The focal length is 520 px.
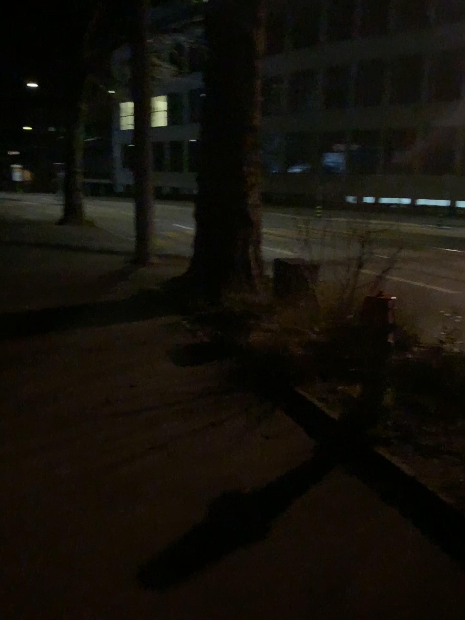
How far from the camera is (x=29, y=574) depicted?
6.59 ft

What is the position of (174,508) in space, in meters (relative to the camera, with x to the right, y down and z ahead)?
(-0.27, 0.97, 2.43)

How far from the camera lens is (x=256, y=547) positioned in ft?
7.17

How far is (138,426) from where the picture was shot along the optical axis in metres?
3.29

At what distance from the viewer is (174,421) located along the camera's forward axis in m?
3.37

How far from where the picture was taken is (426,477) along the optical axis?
2.61 meters

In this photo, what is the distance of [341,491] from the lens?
2604mm

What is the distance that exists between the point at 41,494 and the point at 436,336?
3.21 m

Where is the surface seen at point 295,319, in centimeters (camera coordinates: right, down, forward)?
(56, 14, 450)

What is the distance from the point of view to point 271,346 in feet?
14.4

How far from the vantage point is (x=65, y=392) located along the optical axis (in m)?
3.78

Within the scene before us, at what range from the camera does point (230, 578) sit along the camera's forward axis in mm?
2010

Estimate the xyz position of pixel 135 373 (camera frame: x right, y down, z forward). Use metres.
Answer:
(-0.78, 0.57, 4.19)

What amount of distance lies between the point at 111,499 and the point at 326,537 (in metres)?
1.03

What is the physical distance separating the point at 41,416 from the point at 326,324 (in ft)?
7.76
